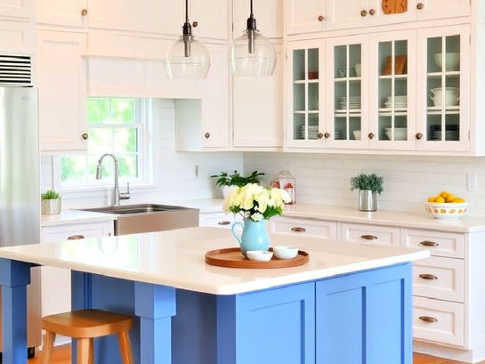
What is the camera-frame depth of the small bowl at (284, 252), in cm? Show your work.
Opposite edges: (273, 253), (298, 253)
Physical span across the view: about 10.5 cm
Apparent span = 298 - 273 = 25 px
Focal length: about 910 px
Depth = focal length * physical span / apparent span = 910 * 10.5 / 25 = 382.2 cm
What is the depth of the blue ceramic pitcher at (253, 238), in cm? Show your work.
Opposite edges: (232, 235), (269, 235)
Physical span across the view: about 15.2 cm
Apparent span = 269 - 232 = 37 px
Depth = focal length * physical span / apparent span = 910 * 15.2 / 37 = 373.8 cm
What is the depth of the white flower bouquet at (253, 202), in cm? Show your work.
Opposite edges: (224, 197), (284, 209)
Physical span across the view: about 25.2 cm
Apparent span = sqrt((284 - 224)^2 + (209 - 197)^2) = 61 px
Depth = focal length * physical span / apparent span = 910 * 25.2 / 61 = 375.9 cm
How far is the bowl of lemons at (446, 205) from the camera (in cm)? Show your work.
Opposite edges: (425, 205), (467, 205)
Physical span across the view: about 26.1 cm
Apparent span = 467 - 425 = 42 px
Depth = focal length * physical span / apparent span = 910 * 26.1 / 42 = 565.5 cm
